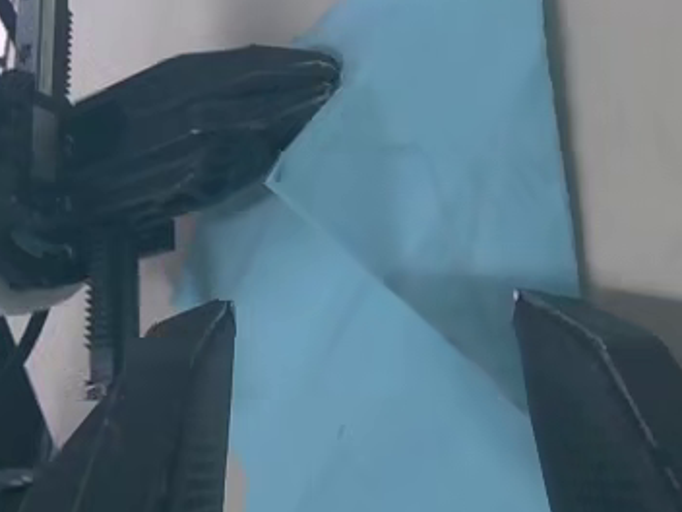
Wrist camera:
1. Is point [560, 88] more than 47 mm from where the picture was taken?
yes
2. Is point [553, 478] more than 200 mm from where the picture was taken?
no
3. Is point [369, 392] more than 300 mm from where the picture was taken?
no
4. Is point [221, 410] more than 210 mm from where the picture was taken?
no
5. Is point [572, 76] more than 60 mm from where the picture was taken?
yes
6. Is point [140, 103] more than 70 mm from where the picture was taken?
yes
